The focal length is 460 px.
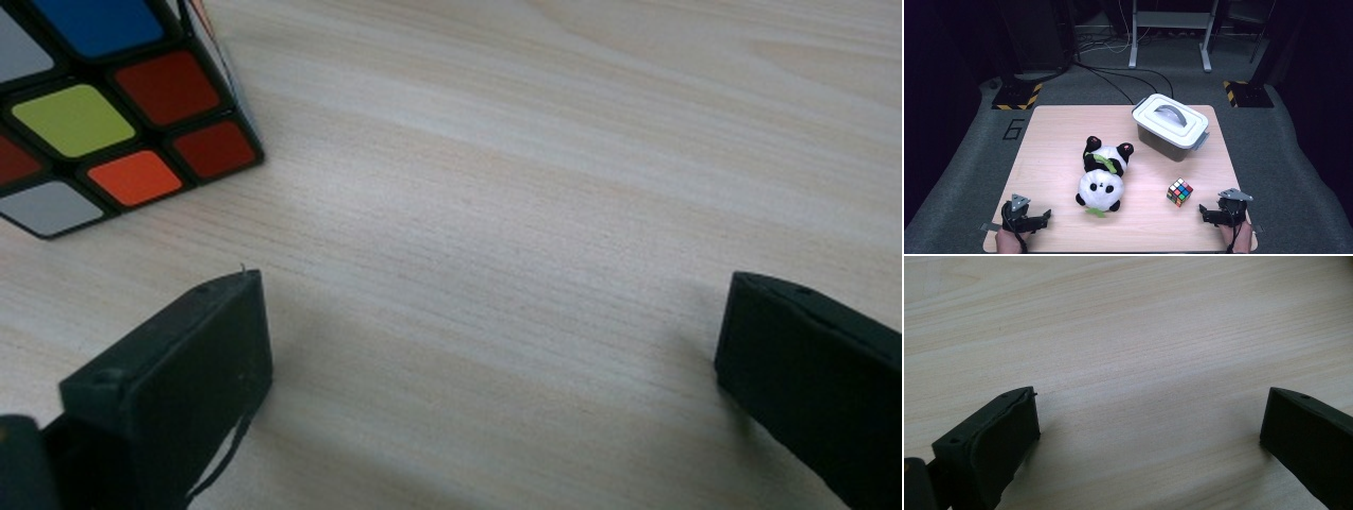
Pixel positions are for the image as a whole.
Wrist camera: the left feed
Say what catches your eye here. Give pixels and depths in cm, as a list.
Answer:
- cube [112,105]: 9.1 cm

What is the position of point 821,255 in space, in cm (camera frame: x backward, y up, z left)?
(-11.0, 0.0, -8.9)

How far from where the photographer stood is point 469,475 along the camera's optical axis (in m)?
0.09

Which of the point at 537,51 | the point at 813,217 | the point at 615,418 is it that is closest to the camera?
the point at 615,418

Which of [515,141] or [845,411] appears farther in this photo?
[515,141]

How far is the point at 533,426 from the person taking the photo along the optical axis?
0.09m

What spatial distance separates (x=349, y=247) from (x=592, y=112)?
0.08 meters

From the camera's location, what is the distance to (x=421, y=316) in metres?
0.10

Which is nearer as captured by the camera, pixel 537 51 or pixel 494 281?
pixel 494 281

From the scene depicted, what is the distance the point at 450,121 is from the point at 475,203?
0.03 m

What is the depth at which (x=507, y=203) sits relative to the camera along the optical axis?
0.12 meters

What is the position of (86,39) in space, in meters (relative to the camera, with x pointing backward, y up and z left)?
(-0.080, 0.038, 0.063)

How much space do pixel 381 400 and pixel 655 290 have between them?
0.07 meters

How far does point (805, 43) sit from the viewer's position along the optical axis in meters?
0.14

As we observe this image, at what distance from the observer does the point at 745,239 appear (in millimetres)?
112

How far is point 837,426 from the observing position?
0.208ft

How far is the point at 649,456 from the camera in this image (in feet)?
0.29

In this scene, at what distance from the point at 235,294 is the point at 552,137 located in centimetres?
9.0
